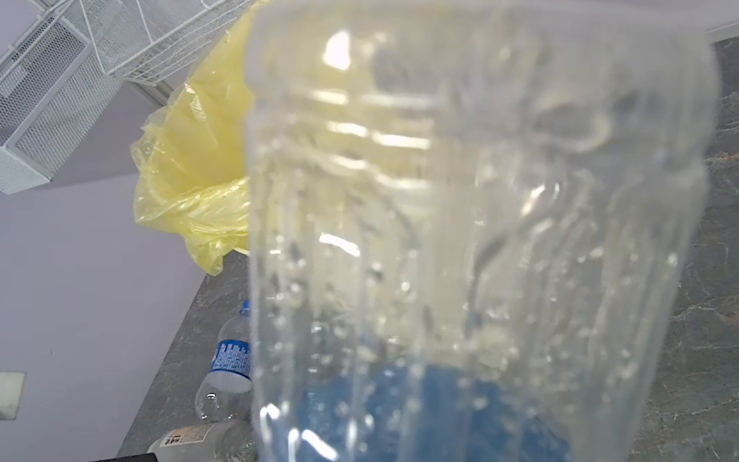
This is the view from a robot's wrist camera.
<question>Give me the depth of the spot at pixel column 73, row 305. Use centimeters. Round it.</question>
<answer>77</answer>
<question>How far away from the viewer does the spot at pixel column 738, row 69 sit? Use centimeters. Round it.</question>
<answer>44</answer>
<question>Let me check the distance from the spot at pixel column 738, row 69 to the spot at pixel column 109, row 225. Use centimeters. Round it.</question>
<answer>90</answer>
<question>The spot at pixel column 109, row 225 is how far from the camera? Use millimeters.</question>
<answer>831</answer>
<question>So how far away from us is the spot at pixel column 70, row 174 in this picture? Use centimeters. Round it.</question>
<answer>80</answer>
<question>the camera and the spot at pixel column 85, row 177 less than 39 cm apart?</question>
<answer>No</answer>
